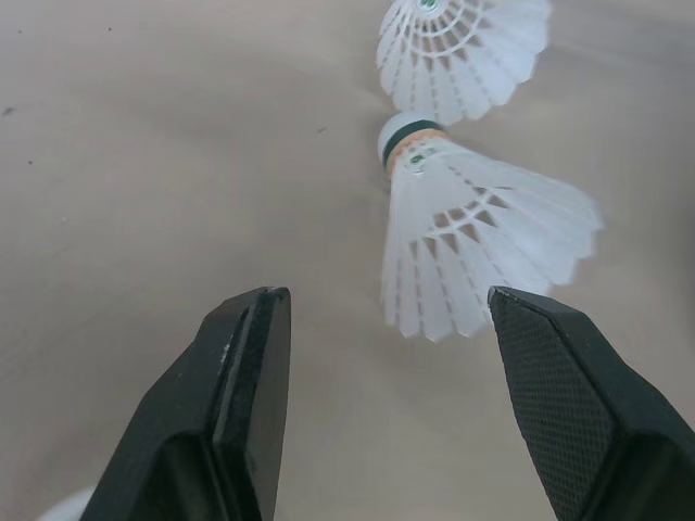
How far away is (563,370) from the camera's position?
69 mm

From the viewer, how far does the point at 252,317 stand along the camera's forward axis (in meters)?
0.074

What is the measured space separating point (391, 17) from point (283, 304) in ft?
0.514

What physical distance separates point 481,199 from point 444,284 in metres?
0.032

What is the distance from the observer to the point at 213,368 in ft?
0.208

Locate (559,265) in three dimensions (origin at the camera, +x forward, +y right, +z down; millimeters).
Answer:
(133, 66, 1)

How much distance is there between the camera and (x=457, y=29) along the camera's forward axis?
176 mm

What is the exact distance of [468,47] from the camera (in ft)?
0.575

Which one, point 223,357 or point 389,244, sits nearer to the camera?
point 223,357

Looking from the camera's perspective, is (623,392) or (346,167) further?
(346,167)

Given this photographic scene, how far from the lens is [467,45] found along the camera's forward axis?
0.175 meters

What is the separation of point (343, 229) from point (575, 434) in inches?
3.76

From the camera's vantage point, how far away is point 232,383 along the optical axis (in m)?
0.061

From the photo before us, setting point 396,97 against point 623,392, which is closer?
point 623,392

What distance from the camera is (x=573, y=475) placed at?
65 mm

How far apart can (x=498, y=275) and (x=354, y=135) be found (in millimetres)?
78

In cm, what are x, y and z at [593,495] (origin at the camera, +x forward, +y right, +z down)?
(6.1, 3.6, 3.4)

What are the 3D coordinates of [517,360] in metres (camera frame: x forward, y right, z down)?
(0.087, 0.035, 0.020)

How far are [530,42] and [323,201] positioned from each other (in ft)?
0.365

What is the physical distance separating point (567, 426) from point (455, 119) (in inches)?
5.36

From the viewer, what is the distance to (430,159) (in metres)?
0.148
